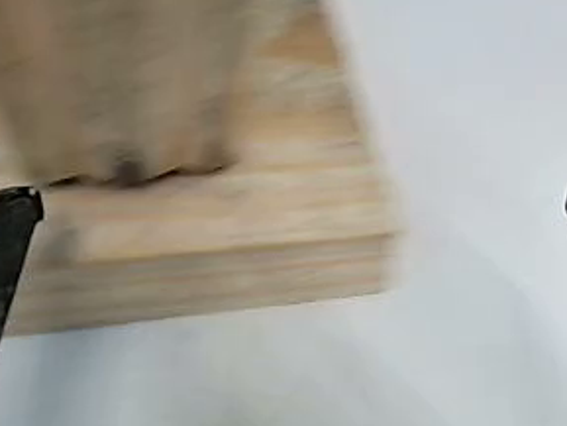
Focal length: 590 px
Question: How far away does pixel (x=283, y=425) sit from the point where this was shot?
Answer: 12.1 centimeters

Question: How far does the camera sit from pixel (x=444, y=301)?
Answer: 13.7 centimeters

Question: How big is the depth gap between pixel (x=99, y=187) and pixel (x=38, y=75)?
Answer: 2.8 centimeters

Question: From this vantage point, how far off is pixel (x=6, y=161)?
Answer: 12.1 centimeters

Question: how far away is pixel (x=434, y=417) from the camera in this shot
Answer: 12.5 centimeters

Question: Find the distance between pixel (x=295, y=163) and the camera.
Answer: 13.2 centimeters

